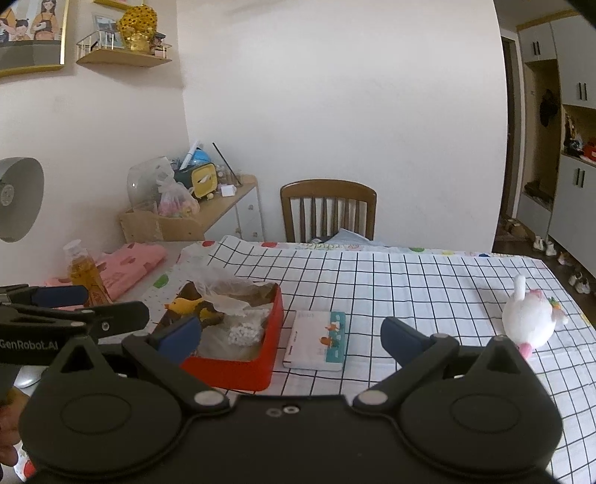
The small book less wide than 20 cm?
Answer:
yep
The yellow rubber duck near (183, 305) from the small book near (317, 341), distance?
Answer:
22.4 cm
For this image, determine the depth of the wooden chair.
Answer:
130.5 cm
what is distance between the wooden chair near (328, 208) and the red tin box near (257, 369)
Answer:
106.3 cm
